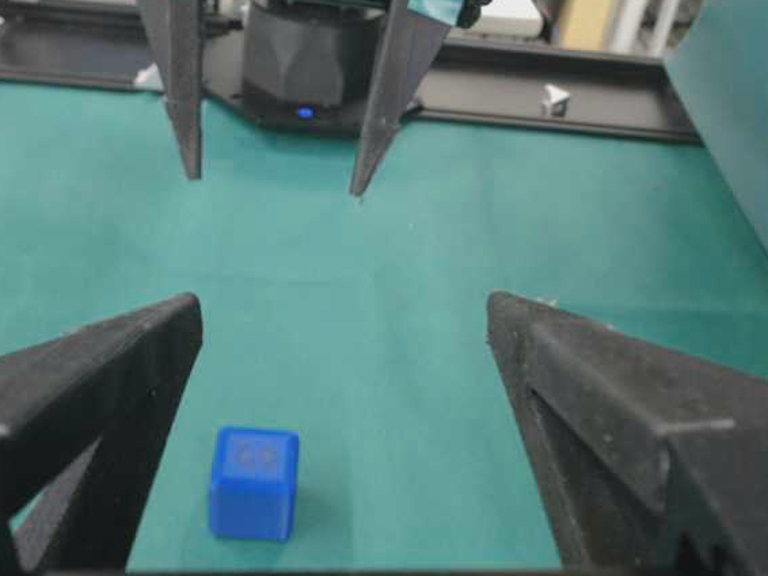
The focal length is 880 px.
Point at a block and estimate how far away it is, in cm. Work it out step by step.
Pixel: (253, 477)
Endpoints: (250, 539), (256, 429)
Apparent size = √((256 − 250)² + (539 − 429)²) = 110 px
Physical size ≈ 5.1 cm
Distance from the camera = focal length × physical size / apparent size = 880 × 5.1 / 110 = 40.8 cm
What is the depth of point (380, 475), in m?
0.464
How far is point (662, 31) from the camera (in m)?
1.671
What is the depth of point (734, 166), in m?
0.710
